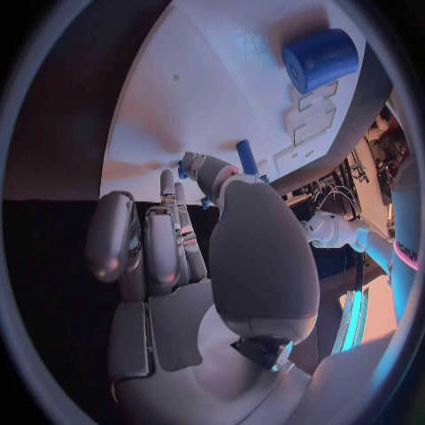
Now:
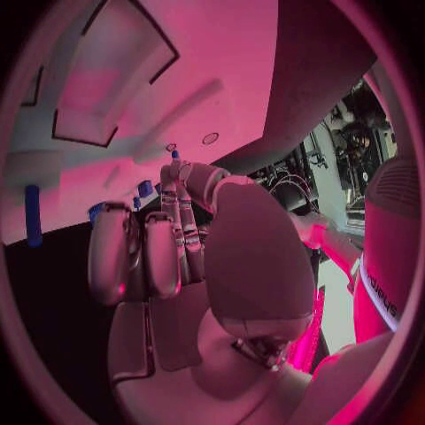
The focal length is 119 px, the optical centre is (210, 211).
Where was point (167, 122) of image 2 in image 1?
[302, 142]
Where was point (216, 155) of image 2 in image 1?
[300, 165]
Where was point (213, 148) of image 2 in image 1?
[303, 160]
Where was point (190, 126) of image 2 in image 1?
[306, 145]
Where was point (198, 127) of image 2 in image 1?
[307, 147]
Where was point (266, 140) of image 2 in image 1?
[326, 156]
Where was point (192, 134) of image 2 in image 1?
[304, 149]
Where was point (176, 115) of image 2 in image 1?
[306, 139]
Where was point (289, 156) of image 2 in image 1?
[336, 170]
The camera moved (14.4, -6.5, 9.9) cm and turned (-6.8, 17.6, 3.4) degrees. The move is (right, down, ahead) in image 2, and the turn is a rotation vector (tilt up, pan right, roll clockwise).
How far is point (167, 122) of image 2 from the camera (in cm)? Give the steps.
In image 1: (302, 142)
Lens distortion: too large to triangulate
Estimated depth ≈ 9.4 cm
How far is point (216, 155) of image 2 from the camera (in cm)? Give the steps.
In image 1: (300, 165)
Lens distortion: too large to triangulate
Estimated depth ≈ 22.2 cm
